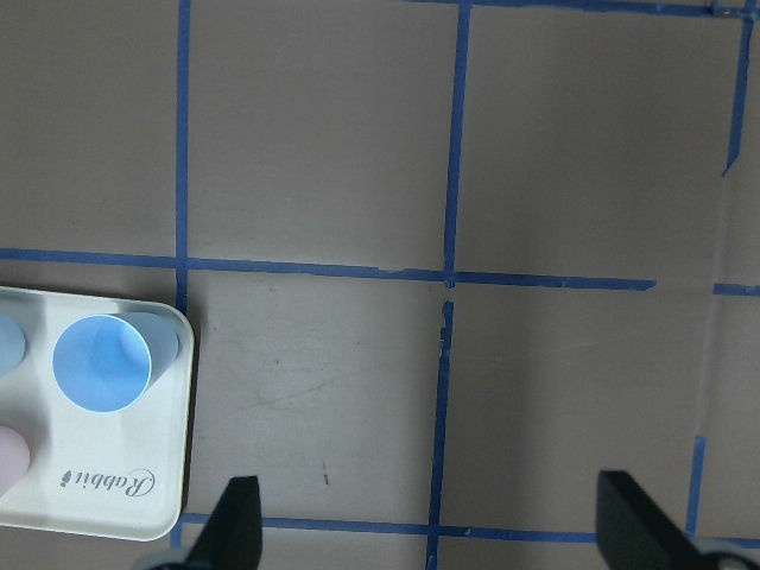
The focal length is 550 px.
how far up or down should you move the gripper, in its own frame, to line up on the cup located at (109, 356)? 0.039 meters down
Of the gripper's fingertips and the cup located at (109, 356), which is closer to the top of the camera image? The cup located at (109, 356)
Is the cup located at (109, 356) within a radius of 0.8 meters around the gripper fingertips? Yes
